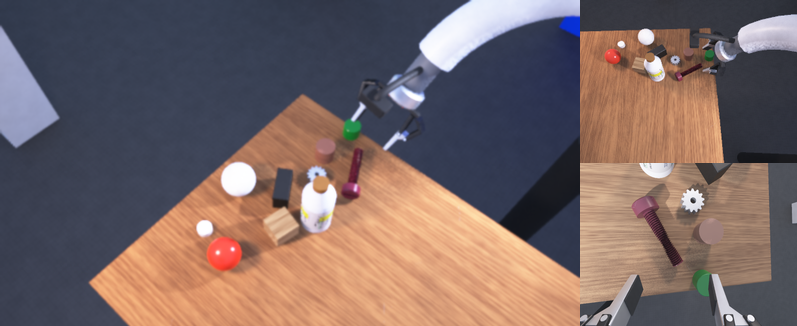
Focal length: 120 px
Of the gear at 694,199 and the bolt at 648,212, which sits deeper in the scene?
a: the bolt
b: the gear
b
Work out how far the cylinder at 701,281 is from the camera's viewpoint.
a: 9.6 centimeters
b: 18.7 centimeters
b
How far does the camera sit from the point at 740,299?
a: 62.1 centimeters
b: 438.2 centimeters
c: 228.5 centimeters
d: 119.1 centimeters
d
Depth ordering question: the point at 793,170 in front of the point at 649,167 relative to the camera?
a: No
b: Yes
a
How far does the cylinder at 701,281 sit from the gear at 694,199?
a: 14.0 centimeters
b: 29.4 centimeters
a
